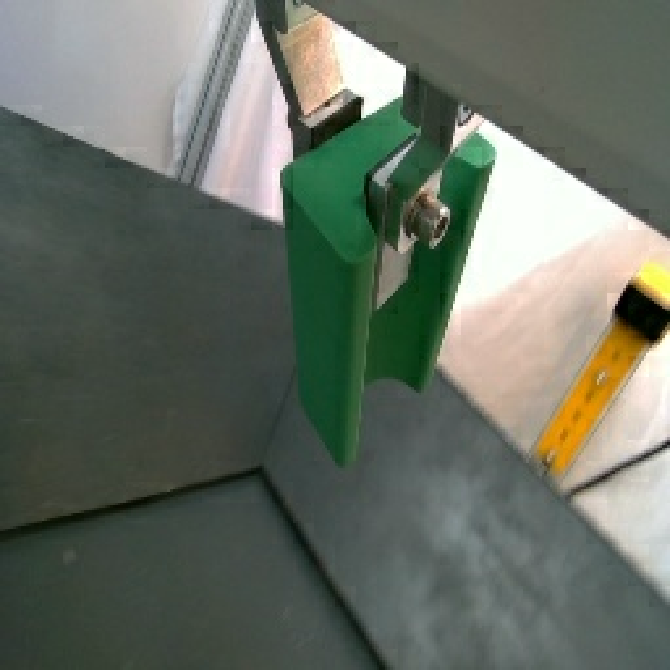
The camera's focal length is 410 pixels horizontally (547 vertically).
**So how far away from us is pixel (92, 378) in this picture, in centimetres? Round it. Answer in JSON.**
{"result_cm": 30}

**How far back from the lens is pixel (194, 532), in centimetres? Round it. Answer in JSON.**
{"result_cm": 34}

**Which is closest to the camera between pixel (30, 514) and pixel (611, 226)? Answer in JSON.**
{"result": "pixel (30, 514)"}

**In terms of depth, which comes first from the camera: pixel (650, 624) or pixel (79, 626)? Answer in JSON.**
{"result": "pixel (79, 626)"}

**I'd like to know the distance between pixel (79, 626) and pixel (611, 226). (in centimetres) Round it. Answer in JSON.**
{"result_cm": 55}

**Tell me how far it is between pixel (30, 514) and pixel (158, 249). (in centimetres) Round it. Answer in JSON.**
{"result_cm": 17}

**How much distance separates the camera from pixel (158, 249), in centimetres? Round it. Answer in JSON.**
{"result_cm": 35}

